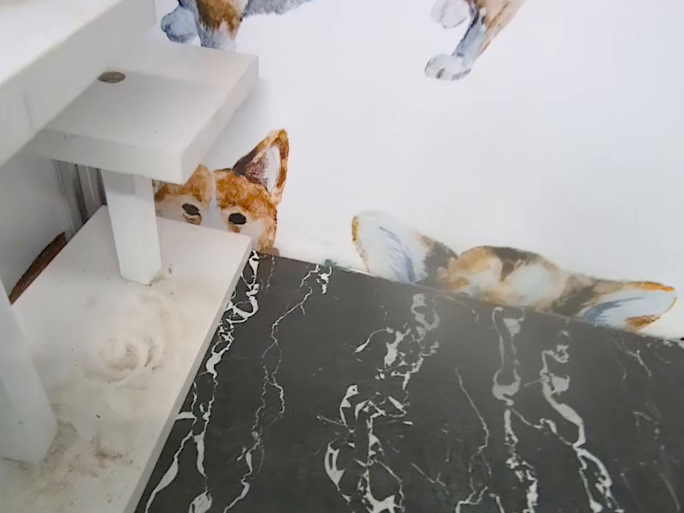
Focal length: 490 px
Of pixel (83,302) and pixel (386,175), pixel (83,302) is lower.
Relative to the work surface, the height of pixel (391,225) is 1.4 in.
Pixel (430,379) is 0.0 in above the work surface.
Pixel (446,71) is 6.4 in above the work surface.
